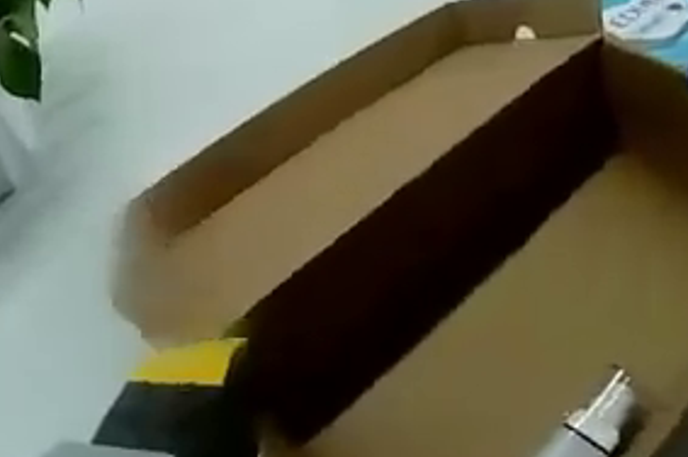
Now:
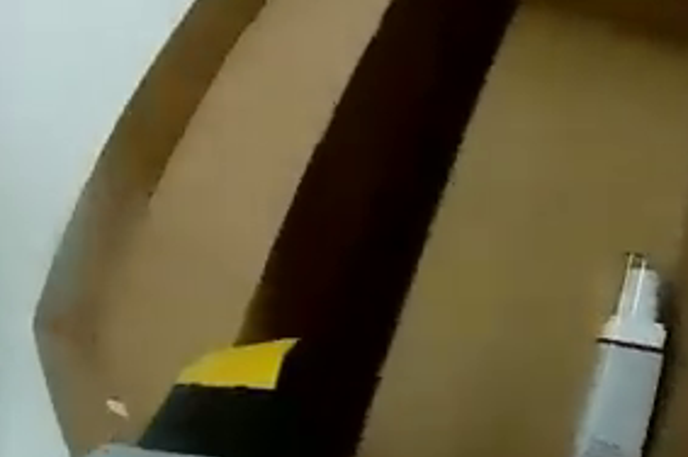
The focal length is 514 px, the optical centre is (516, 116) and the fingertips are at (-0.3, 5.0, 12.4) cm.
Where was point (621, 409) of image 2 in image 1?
out of view
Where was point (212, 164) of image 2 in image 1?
[324, 172]
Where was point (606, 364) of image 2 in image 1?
[559, 445]
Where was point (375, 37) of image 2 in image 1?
[479, 129]
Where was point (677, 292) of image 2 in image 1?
[643, 414]
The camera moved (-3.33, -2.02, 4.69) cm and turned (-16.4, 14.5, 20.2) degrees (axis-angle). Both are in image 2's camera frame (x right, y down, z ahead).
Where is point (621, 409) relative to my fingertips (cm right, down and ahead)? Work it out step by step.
Same point in image 1: out of view, so can't triangulate
Estimated depth ≈ 17.8 cm
Right of the camera ≈ 4.2 cm
Down from the camera ≈ 11.7 cm
Offset = (right, down, depth) - fingertips = (4.2, 11.7, 17.8) - (-0.3, 5.0, 12.4) = (4.5, 6.7, 5.4) cm
Between the fingers? no
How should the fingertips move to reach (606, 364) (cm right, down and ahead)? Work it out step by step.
Same point in image 1: (559, 445)
Lens distortion: too large to triangulate
Estimated depth ≈ 18.8 cm
Right of the camera ≈ 3.6 cm
Down from the camera ≈ 10.0 cm
Offset = (right, down, depth) - fingertips = (3.6, 10.0, 18.8) - (-0.3, 5.0, 12.4) = (3.9, 5.0, 6.4) cm
Between the fingers? no
